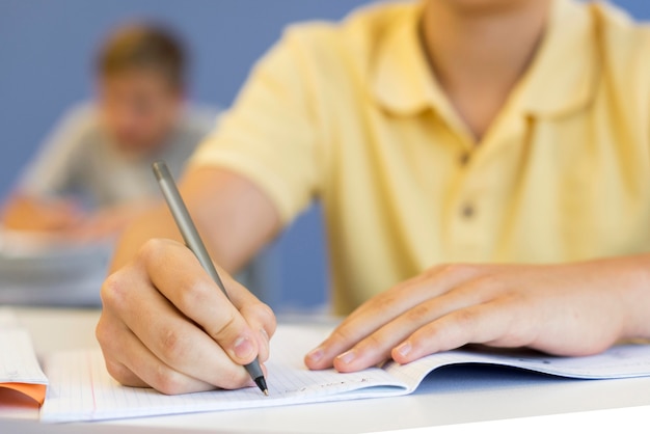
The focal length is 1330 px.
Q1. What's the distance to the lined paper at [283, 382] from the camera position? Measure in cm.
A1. 72.1 cm

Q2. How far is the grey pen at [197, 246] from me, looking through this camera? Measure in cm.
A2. 74.2 cm

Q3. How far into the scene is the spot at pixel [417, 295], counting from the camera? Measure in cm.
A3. 78.8 cm

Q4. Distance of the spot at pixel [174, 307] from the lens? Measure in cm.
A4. 71.4 cm

